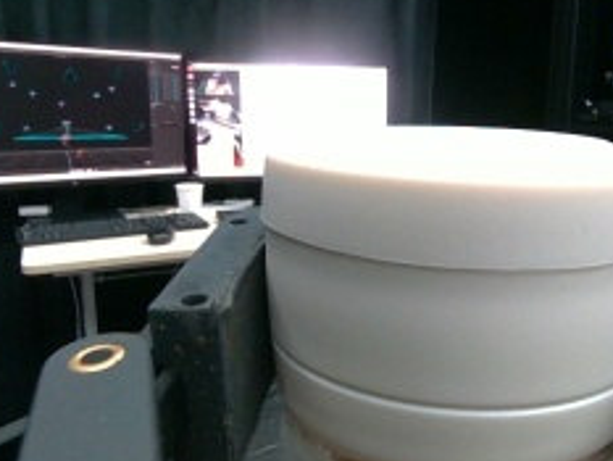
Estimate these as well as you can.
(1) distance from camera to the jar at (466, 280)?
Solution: Approx. 0.06 m.
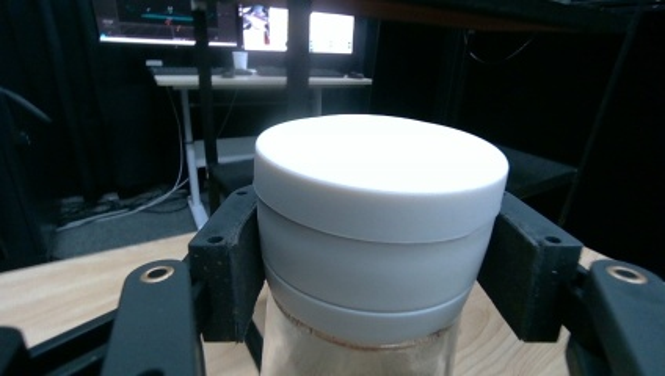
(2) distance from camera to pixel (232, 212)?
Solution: Approx. 0.08 m.
